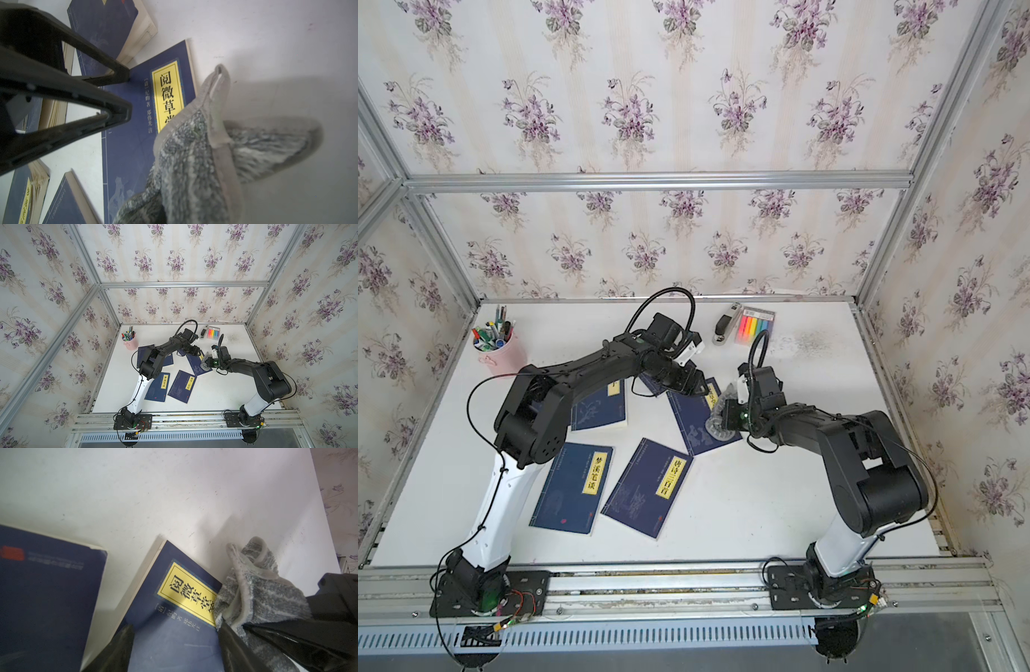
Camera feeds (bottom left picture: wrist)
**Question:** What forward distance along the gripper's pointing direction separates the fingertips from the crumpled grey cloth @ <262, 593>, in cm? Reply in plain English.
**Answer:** Along the tool axis, the crumpled grey cloth @ <262, 593> sits beyond the tool tip by 3.7 centimeters.

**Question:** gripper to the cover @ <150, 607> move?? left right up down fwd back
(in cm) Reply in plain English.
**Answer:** Your fingertips get to the cover @ <150, 607> if you move the hand 2.4 centimeters to the left, 0.1 centimeters up and 2.0 centimeters forward.

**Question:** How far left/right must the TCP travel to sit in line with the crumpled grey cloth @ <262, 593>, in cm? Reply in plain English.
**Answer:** With respect to the gripper tips, the lateral displacement of the crumpled grey cloth @ <262, 593> is 8.6 centimeters to the right.

